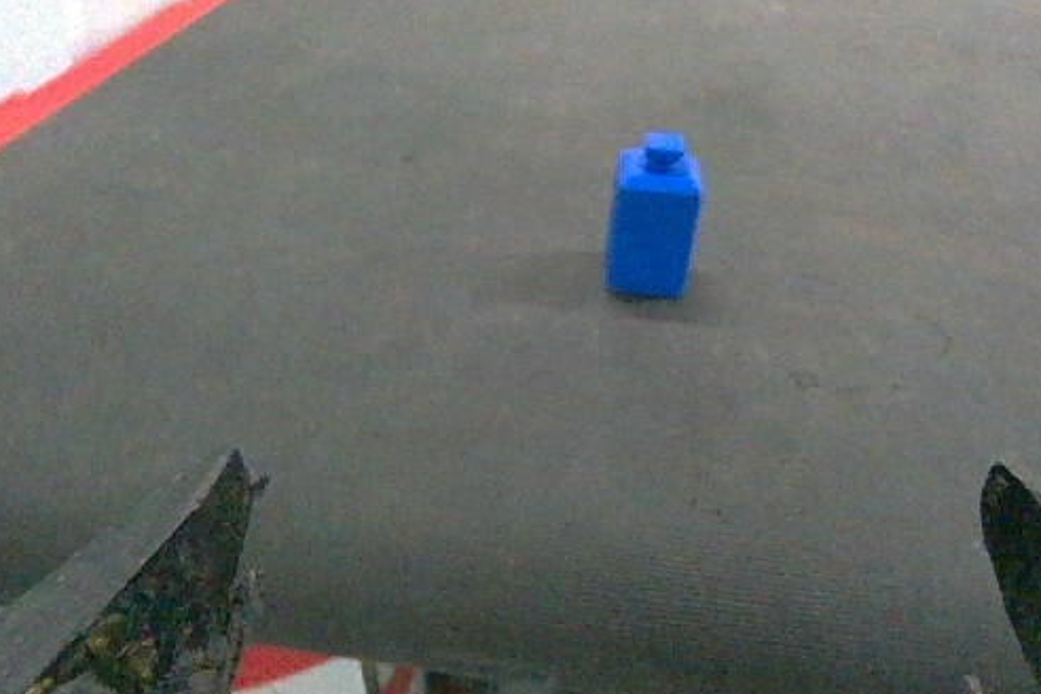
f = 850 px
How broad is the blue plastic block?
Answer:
4.8cm
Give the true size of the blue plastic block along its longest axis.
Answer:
9.3cm
